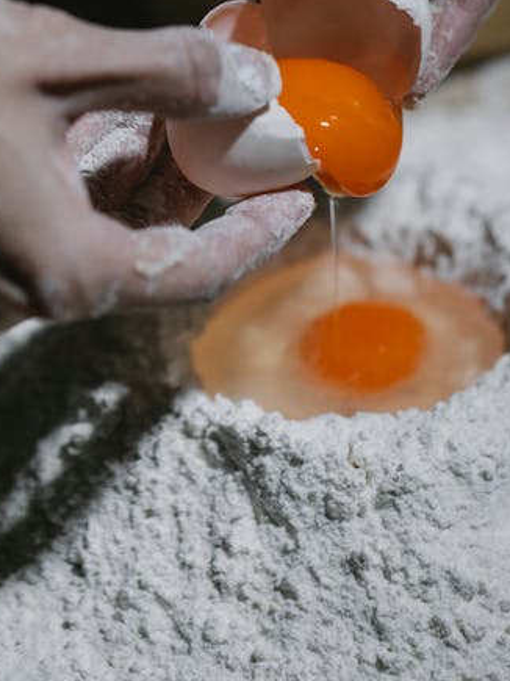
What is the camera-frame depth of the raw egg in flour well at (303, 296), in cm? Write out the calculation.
Edge pixels: (192, 351), (500, 325)
Real size parallel to the image plane ≈ 8.9 cm
Size in the image = √((500 - 192)² + (351 - 325)²) = 309 px
Focal length ≈ 1600 px
Depth = focal length × real size / size in the image = 1600 × 8.9 / 309 = 46.1 cm
